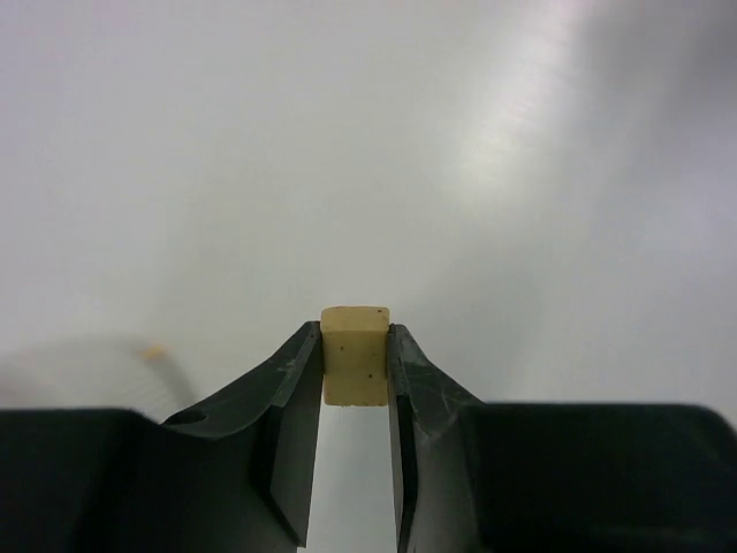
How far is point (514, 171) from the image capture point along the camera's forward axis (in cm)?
25.3

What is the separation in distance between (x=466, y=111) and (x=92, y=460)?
258mm

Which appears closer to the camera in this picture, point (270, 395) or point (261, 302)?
point (270, 395)

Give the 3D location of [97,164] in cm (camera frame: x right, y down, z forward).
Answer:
(-19.2, -8.2, 31.1)

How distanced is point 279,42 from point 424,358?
0.799 feet

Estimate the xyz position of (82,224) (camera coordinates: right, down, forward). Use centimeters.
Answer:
(-20.8, -4.2, 32.0)

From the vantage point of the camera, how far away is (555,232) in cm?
25.2

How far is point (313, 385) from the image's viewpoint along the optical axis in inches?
4.75

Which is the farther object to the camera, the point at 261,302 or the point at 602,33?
the point at 261,302

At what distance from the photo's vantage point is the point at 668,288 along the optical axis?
9.57 inches

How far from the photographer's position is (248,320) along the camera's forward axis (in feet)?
0.987

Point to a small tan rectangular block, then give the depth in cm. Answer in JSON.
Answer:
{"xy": [355, 357], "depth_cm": 13.4}

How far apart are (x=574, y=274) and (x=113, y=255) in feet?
1.000

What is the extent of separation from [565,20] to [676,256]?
0.459ft

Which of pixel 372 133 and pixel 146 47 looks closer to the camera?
pixel 372 133

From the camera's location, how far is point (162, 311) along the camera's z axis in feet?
1.031

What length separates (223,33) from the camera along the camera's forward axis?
280 millimetres

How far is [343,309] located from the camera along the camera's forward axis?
5.47 inches
